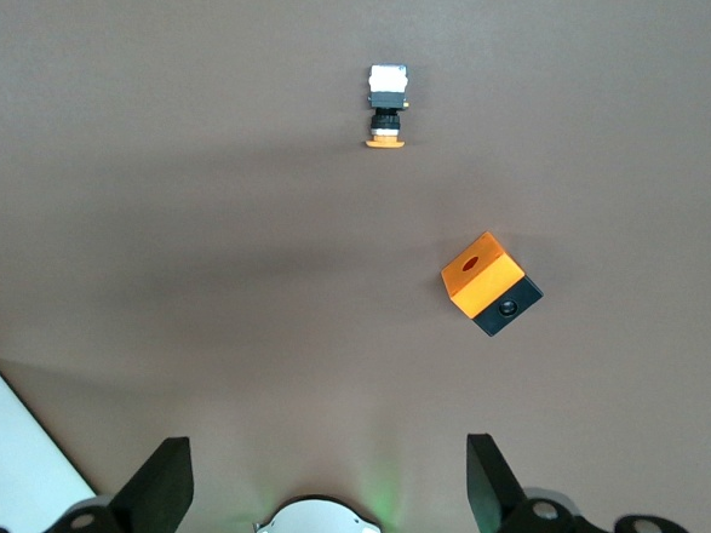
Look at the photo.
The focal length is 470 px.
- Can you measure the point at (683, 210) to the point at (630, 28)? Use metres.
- They're about 0.203 metres apart.
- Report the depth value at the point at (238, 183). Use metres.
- Depth: 0.514 metres.
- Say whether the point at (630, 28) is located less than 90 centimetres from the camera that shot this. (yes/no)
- yes
